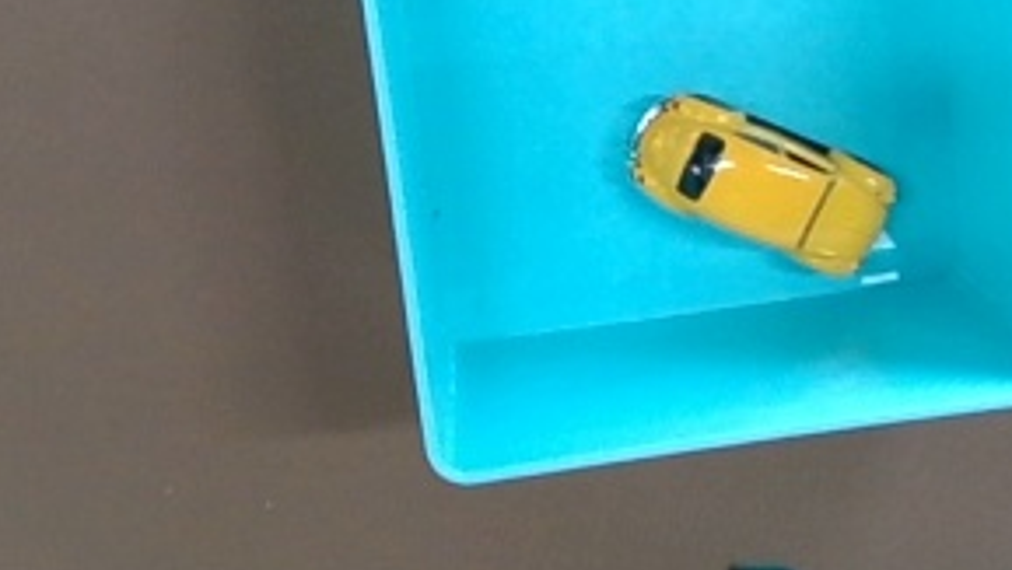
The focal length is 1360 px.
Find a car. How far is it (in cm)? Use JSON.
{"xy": [761, 183], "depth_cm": 52.1}
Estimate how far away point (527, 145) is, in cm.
55.0
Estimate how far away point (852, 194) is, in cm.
52.8
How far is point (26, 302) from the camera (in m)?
0.56
